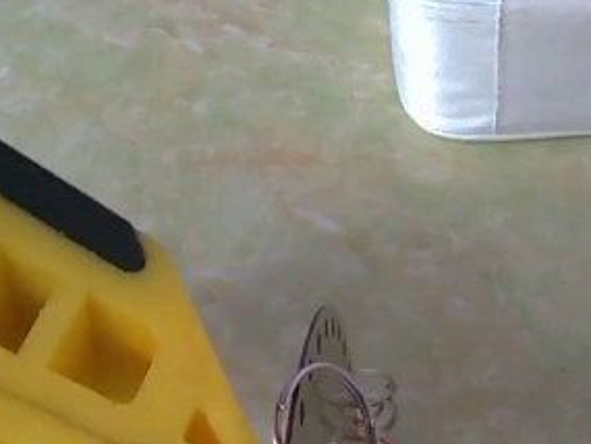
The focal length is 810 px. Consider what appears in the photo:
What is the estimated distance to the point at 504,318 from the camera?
0.335m

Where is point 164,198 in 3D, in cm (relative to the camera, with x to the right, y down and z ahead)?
(-6.4, -1.1, 41.2)

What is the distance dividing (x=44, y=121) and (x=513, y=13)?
264 millimetres

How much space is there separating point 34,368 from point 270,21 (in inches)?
16.54

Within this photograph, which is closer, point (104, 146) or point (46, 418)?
point (46, 418)

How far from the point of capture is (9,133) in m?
0.462

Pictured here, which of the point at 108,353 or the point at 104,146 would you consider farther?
the point at 104,146

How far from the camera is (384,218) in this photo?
37.9cm

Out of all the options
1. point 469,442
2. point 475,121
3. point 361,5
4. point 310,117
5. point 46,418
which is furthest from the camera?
point 361,5

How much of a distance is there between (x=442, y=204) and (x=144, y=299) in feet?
0.966

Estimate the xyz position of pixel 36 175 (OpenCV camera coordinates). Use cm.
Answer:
(-3.0, -0.5, 9.8)

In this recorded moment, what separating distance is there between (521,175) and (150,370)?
1.034ft

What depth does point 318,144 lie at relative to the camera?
0.417m

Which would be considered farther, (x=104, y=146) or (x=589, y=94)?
(x=104, y=146)

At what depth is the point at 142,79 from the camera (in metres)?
0.472

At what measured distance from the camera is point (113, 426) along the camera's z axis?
0.294ft

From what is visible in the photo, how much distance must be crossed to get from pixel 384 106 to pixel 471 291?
0.125 meters

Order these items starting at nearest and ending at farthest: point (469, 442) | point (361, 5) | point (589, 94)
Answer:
point (469, 442)
point (589, 94)
point (361, 5)

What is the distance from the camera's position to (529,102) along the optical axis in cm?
37.3

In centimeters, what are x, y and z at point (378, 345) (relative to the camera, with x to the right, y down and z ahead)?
(3.5, 5.2, 33.8)

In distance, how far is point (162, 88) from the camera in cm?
46.5

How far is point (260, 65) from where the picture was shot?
1.521 feet

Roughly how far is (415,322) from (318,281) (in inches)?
1.95
